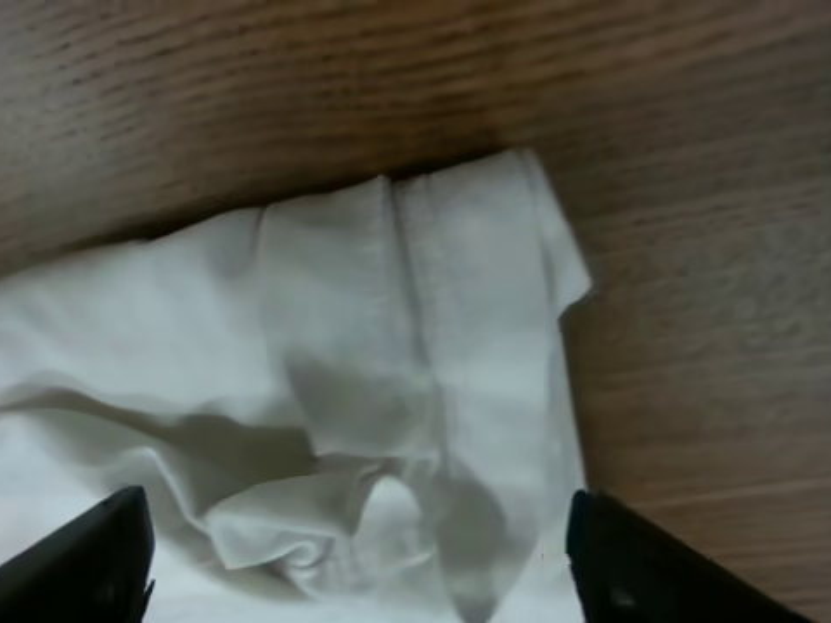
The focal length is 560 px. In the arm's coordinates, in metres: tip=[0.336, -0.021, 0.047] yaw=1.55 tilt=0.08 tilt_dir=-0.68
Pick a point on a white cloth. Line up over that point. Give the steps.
White cloth: at (286, 364)
Going straight down, the gripper lands at: (381, 370)
Offset right in the image ≈ -0.023 m
Offset up in the image ≈ 0.001 m
Image right, in the arm's axes = (cos(yaw), sin(yaw)) = (cos(1.55), sin(1.55)) = (0.021, 1.000)
Image up, in the arm's axes = (-sin(yaw), cos(yaw)) = (-1.000, 0.021)
Move = offset right × image right + offset up × image up = -0.023 × (0.021, 1.000) + 0.001 × (-1.000, 0.021) = (-0.001, -0.023) m
Goal = tip + move = (0.336, -0.021) + (-0.001, -0.023) = (0.335, -0.044) m
Distance to move = √((-0.001)² + (-0.023)²) = 0.023 m
Lined up to begin with (within 0.02 m)? 0.023 ≥ 0.02, so no
